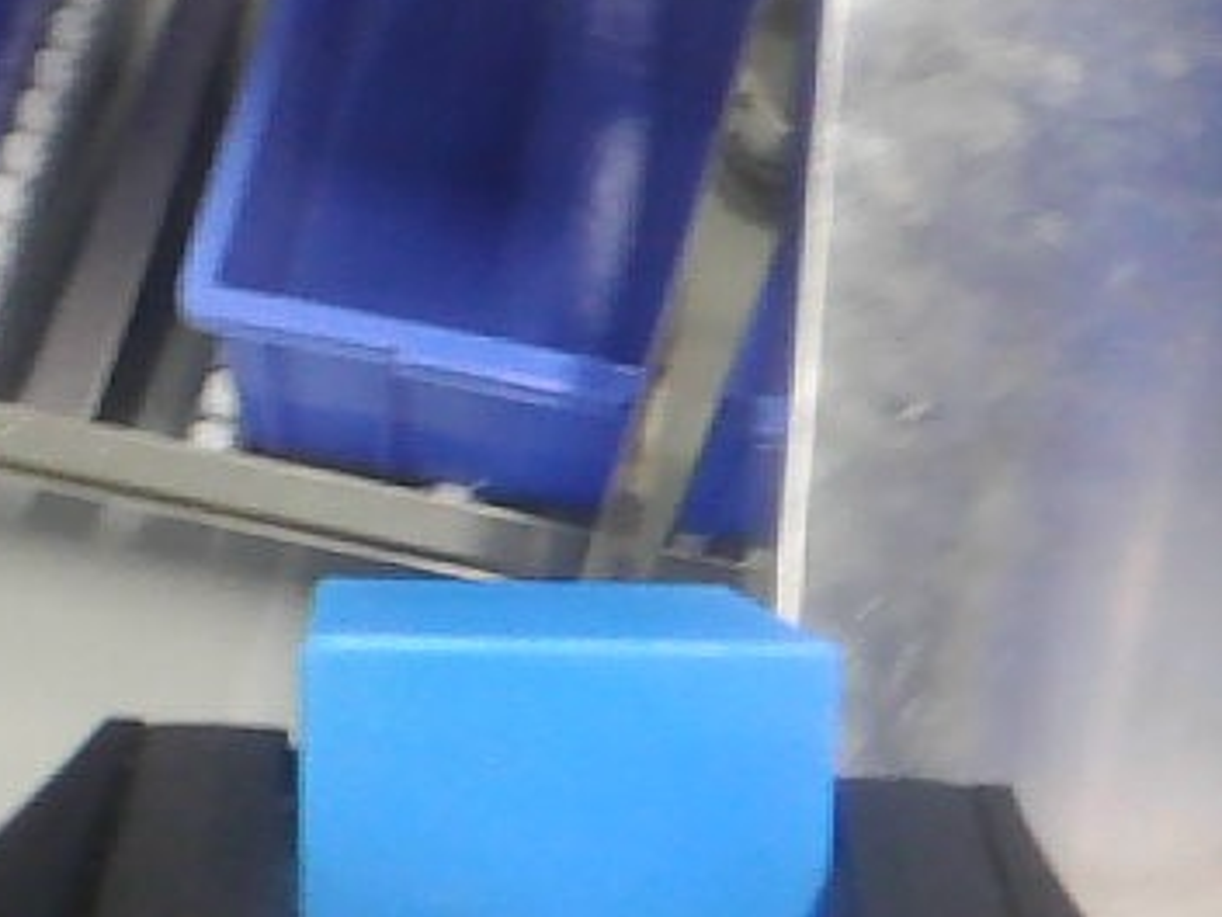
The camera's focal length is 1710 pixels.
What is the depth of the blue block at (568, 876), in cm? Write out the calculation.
True size: about 3.3 cm
Endpoints: (303, 872), (824, 881)
Apparent size = sqrt((824 - 303)^2 + (881 - 872)^2) = 521 px
Depth = focal length * true size / apparent size = 1710 * 3.3 / 521 = 10.8 cm
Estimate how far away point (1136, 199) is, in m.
0.404
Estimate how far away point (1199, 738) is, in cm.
31.6
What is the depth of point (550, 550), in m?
1.025
